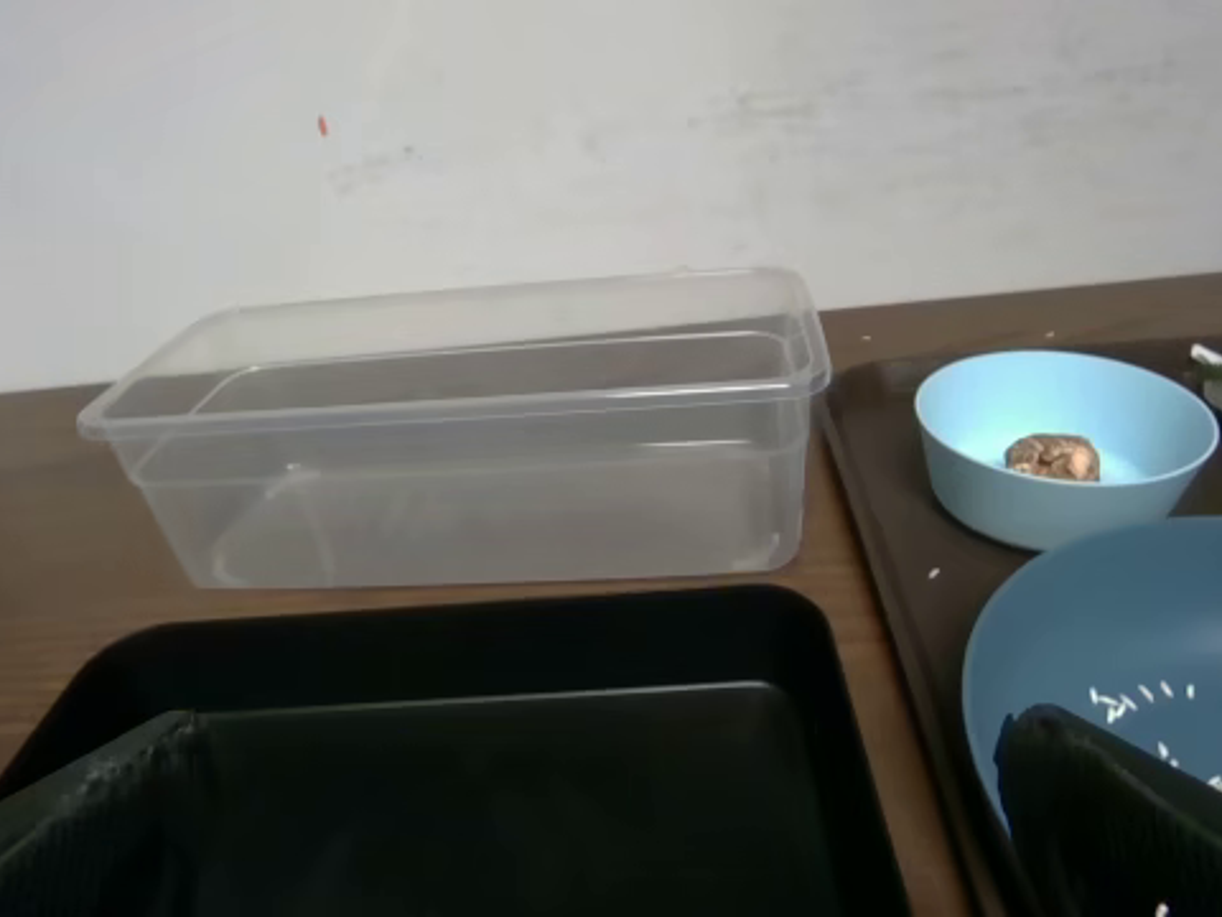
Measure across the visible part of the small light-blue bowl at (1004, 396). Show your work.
Physical size ≈ 11.6 cm
Edges: (927, 468), (1210, 415)
Size in the image = √((1210 - 927)² + (468 - 415)²) = 288 px
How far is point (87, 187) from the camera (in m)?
0.553
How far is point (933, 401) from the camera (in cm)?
39.2
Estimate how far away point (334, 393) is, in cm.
46.4
